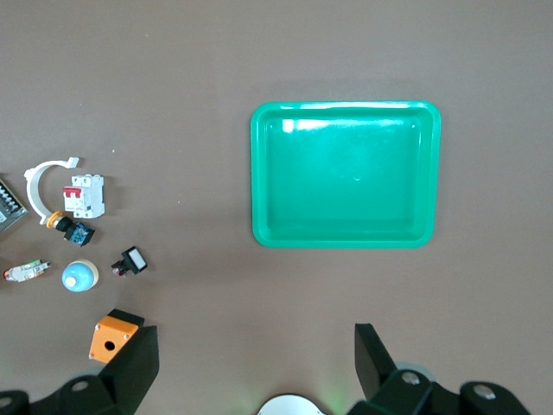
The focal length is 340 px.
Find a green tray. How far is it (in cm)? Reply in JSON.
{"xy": [259, 173], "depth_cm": 61.8}
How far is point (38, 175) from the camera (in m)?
0.648
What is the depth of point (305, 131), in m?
0.616
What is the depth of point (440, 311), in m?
0.663
